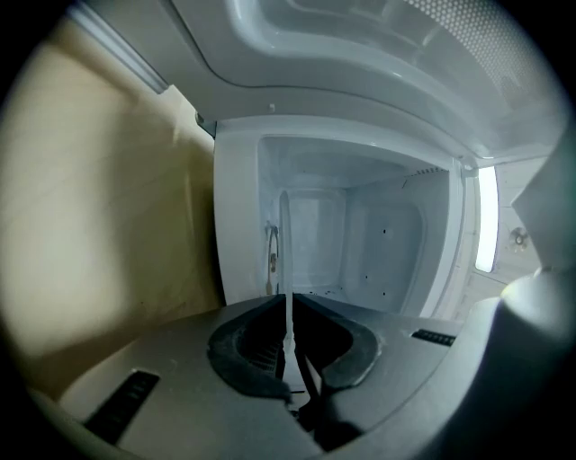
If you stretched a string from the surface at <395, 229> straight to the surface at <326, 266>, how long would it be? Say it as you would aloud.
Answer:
Two hundred twenty-two millimetres.
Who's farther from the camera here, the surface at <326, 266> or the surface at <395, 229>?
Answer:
The surface at <326, 266>.
